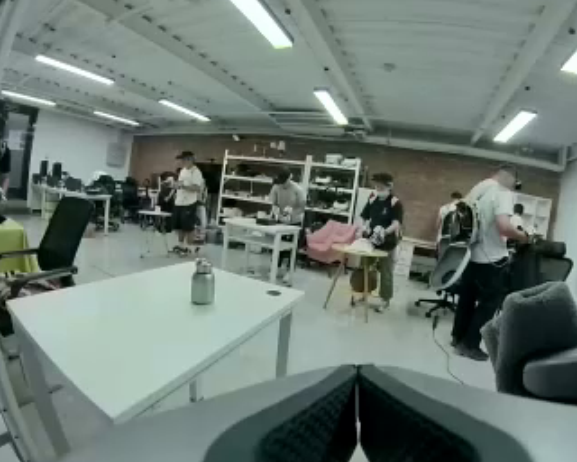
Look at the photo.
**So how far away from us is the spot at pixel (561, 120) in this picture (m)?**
2.419 metres

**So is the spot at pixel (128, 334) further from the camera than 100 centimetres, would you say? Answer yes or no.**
no

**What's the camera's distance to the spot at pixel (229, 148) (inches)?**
216.2 inches

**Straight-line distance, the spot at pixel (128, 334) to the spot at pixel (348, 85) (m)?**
3.539 metres

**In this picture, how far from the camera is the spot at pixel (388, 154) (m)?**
4.644 metres

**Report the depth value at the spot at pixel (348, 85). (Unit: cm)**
321.8 centimetres

